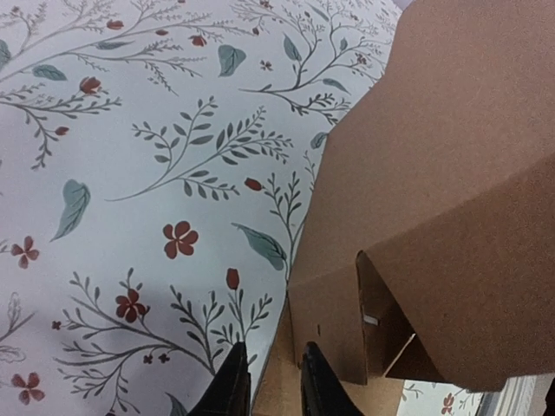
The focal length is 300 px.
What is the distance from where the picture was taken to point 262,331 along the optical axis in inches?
4.96

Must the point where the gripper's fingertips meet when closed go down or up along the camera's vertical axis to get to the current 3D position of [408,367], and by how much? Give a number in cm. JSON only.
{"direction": "down", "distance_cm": 3.7}

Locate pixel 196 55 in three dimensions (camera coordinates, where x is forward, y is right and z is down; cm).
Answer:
(16.3, -4.9, -9.1)

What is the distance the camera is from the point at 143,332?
102mm

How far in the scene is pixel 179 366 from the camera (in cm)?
10.4

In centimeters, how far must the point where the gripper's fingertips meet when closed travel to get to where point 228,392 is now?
3.2

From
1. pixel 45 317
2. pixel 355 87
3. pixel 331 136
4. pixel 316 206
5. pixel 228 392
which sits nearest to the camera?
pixel 228 392

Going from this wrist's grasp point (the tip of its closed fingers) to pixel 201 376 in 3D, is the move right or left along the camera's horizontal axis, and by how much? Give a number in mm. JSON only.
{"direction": "left", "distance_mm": 31}

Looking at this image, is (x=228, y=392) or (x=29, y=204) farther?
(x=29, y=204)

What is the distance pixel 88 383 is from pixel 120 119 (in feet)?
0.390

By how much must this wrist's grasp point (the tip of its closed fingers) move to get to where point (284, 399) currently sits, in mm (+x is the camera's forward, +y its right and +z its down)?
(25, 4, 39)

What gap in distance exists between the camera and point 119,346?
0.096m

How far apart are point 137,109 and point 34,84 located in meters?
0.061

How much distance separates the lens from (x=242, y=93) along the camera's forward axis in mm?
169

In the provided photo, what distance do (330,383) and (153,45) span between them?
0.187m

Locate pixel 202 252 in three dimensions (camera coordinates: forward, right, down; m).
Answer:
(0.126, -0.032, 0.022)

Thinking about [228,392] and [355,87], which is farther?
[355,87]

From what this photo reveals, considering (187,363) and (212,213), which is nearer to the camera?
(187,363)

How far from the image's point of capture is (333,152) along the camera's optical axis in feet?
0.526

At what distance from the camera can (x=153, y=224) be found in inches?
4.72

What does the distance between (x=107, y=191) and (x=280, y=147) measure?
9.7cm

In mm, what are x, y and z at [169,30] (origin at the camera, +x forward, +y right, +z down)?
(160, -68, -111)

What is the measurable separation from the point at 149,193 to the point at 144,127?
3.5 cm

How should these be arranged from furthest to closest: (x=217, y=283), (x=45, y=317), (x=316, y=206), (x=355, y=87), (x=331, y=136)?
1. (x=355, y=87)
2. (x=331, y=136)
3. (x=316, y=206)
4. (x=217, y=283)
5. (x=45, y=317)

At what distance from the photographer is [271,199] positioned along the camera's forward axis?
153mm

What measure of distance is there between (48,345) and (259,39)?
0.224 m

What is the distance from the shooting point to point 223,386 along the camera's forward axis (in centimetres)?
6.6
